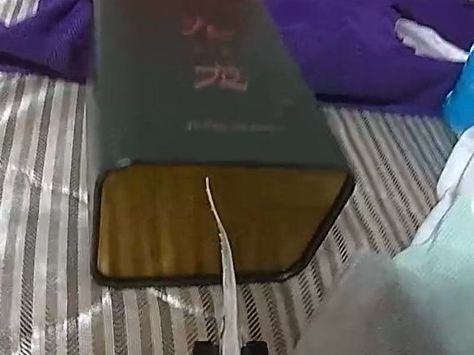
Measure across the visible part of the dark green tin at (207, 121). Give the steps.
Actual size ≈ 7.4 cm
Endpoints: (94, 122), (327, 120)
Apparent size = √((327 - 94)² + (122 - 120)²) = 233 px
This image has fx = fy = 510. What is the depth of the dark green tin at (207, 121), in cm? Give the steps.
Distance from the camera = focal length · actual size / apparent size = 510 · 7.4 / 233 = 16.2 cm
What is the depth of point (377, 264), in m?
0.174
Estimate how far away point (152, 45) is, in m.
0.167
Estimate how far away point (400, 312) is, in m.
0.176
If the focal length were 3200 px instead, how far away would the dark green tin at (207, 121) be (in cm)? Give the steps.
Distance from the camera = focal length · actual size / apparent size = 3200 · 7.4 / 233 = 101.6 cm
